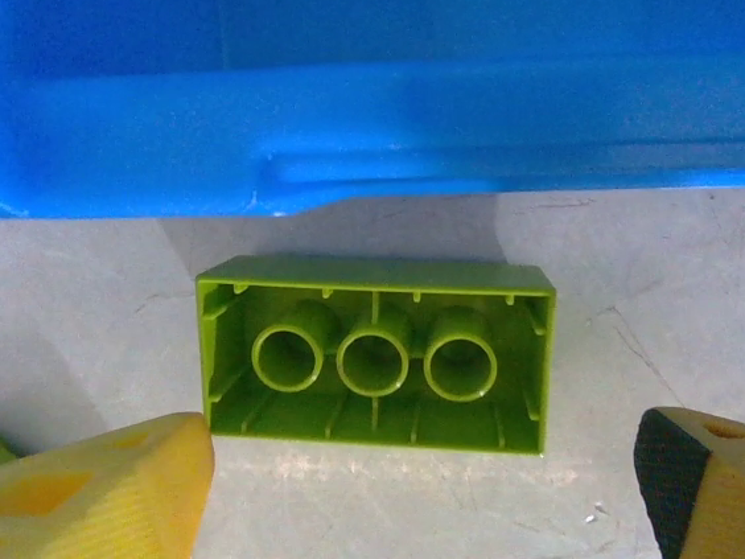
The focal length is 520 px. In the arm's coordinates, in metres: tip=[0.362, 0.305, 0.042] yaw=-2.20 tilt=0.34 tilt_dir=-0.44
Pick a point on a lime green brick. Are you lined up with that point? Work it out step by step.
Lime green brick: pixel (377, 353)
Spot straight below the gripper: (425, 431)
Gap right in the picture: about -0.010 m
Gap up in the picture: about 0.011 m
Picture right, in the arm's axes = (cos(yaw), sin(yaw)) = (cos(-2.20), sin(-2.20)) = (-0.589, -0.808)
Picture up, in the arm's axes = (-sin(yaw), cos(yaw)) = (0.808, -0.589)
Move = gap right * picture right + gap up * picture up = -0.010 * (-0.589, -0.808) + 0.011 * (0.808, -0.589) = (0.015, 0.002) m
Goal = tip + move = (0.362, 0.305) + (0.015, 0.002) = (0.377, 0.307) m
Length of the move = sqrt(0.015^2 + 0.002^2) = 0.015 m
Lined up (within 0.02 m)? 0.015 < 0.02, so yes
